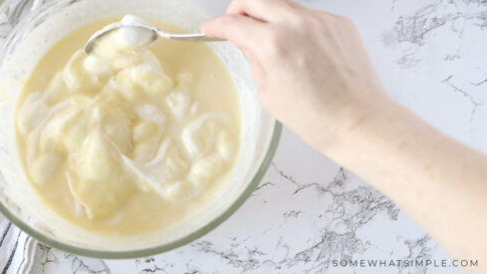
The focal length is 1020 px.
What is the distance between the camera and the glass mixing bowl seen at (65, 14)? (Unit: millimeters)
Around 796 mm

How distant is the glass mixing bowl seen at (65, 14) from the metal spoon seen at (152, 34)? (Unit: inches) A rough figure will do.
Around 3 in

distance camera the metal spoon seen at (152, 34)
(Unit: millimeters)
Around 758 mm

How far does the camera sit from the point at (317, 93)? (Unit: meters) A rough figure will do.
Around 0.63 m

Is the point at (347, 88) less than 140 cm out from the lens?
Yes

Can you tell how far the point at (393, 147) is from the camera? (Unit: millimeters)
Around 624 mm

